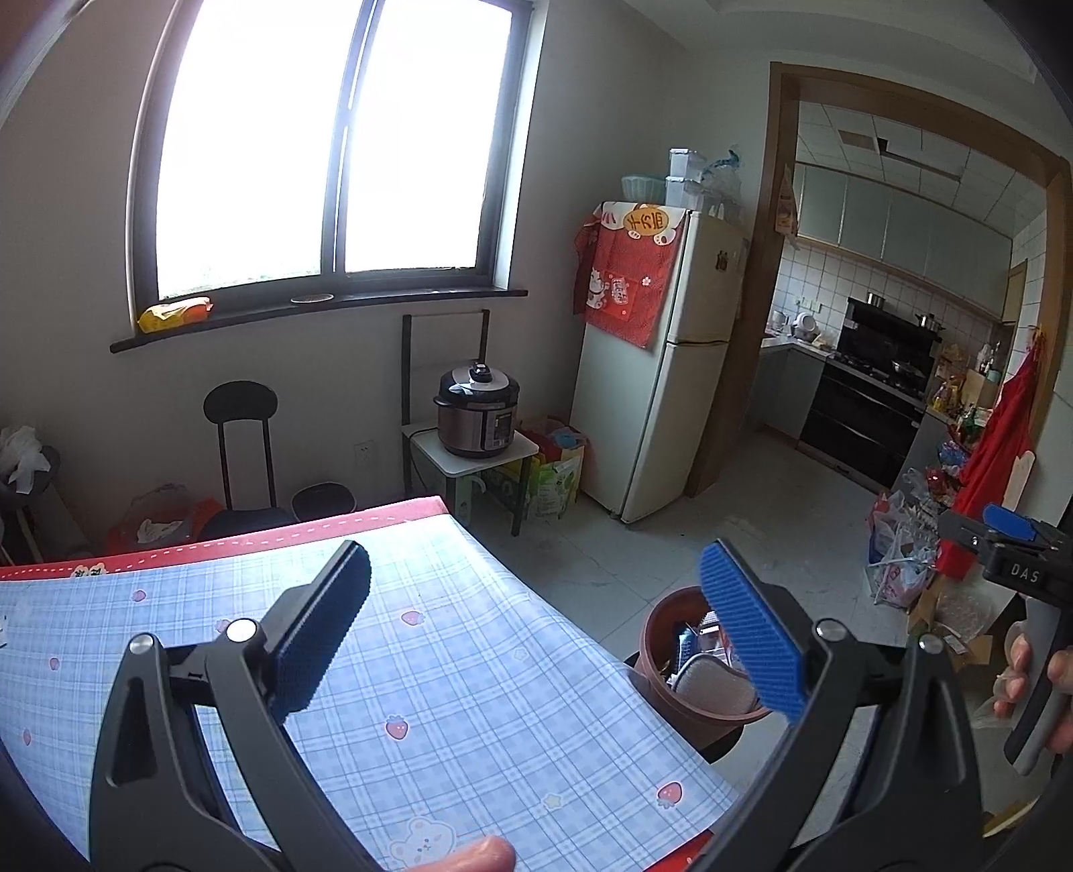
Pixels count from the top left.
Suppose the pressure cooker doesn't move. Would the brown bucket seen at x=683, y=607 have to travel farther from the camera or closer to the camera to reach it? farther
With the gripper fingers opening to 60 cm, is the pressure cooker narrow enough to fit between them? Yes or no? yes
which direction in depth does the fridge seen at x=642, y=404 travel to get to the brown bucket seen at x=683, y=607: farther from the camera or closer to it? closer
Which side of the image would the pressure cooker move toward on its way to the fridge seen at x=642, y=404, the left or the right? right
With the pressure cooker as the goal, is the required motion of the brown bucket seen at x=683, y=607 to the left or to the right in the image? left
Relative to the photo, should the brown bucket seen at x=683, y=607 be pushed down or up so it arrives at the fridge seen at x=642, y=404? up
